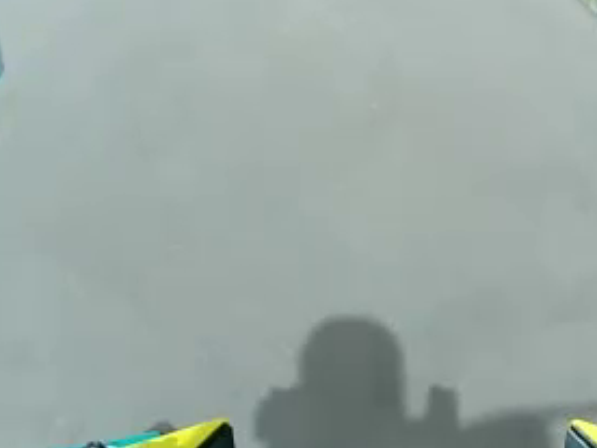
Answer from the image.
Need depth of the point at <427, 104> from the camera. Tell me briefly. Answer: It's 15 inches away.
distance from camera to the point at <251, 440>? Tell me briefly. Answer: 11 inches or so.
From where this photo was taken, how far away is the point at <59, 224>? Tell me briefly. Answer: Close to 14 inches.
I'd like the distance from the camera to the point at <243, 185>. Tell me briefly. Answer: Roughly 14 inches.
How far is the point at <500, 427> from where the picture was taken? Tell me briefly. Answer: Looks like 11 inches.
